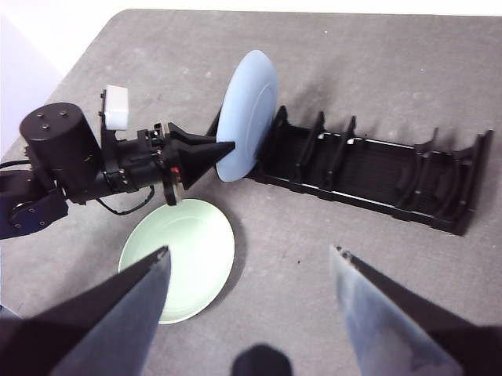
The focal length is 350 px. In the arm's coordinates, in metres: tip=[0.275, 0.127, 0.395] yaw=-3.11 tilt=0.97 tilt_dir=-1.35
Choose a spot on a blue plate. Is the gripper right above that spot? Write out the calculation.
Blue plate: pixel (247, 110)
Where the gripper would land: (336, 368)
Error right in the image: about -0.069 m
Error up in the image: about 0.292 m
Image right, in the arm's axes = (cos(yaw), sin(yaw)) = (cos(-3.11), sin(-3.11)) = (-1.000, -0.032)
Image up, in the arm's axes = (-sin(yaw), cos(yaw)) = (0.032, -1.000)
Move = error right * image right + error up * image up = -0.069 * (-1.000, -0.032) + 0.292 * (0.032, -1.000) = (0.078, -0.290) m
Goal = tip + move = (0.275, 0.127) + (0.078, -0.290) = (0.353, -0.163) m
Distance to move = sqrt(0.078^2 + (-0.290)^2) = 0.300 m
Lined up (within 0.02 m)? 0.300 >= 0.02, so no
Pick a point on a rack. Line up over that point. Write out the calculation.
Rack: pixel (369, 176)
Where the gripper would land: (336, 368)
Error right in the image: about 0.082 m
Error up in the image: about 0.260 m
Image right, in the arm's axes = (cos(yaw), sin(yaw)) = (cos(-3.11), sin(-3.11)) = (-1.000, -0.032)
Image up, in the arm's axes = (-sin(yaw), cos(yaw)) = (0.032, -1.000)
Move = error right * image right + error up * image up = 0.082 * (-1.000, -0.032) + 0.260 * (0.032, -1.000) = (-0.074, -0.263) m
Goal = tip + move = (0.275, 0.127) + (-0.074, -0.263) = (0.201, -0.136) m
Distance to move = sqrt((-0.074)^2 + (-0.263)^2) = 0.273 m
Lined up to begin with (within 0.02 m)? 0.273 >= 0.02, so no
